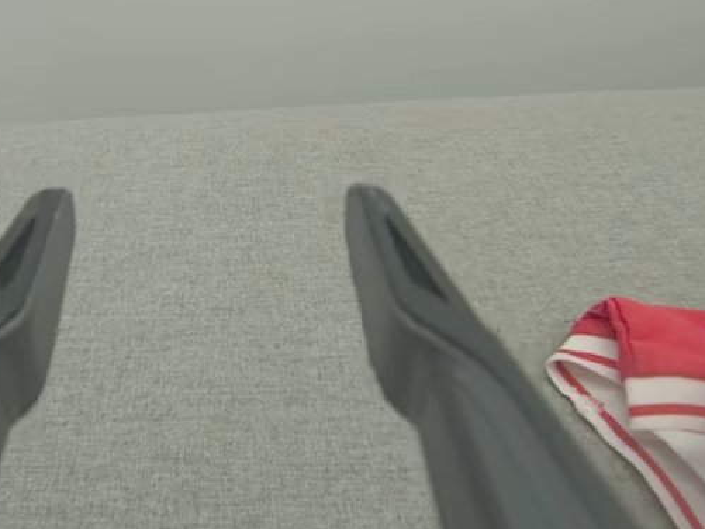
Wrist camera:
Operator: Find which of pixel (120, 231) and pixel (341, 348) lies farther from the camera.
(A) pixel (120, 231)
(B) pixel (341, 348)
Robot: (A) pixel (120, 231)
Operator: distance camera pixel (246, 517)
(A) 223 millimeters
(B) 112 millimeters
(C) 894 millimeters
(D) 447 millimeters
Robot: (A) 223 millimeters
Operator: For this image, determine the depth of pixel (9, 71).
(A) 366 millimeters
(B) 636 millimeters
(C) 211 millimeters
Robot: (B) 636 millimeters
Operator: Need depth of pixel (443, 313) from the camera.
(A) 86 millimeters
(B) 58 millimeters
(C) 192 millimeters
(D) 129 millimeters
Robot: (A) 86 millimeters
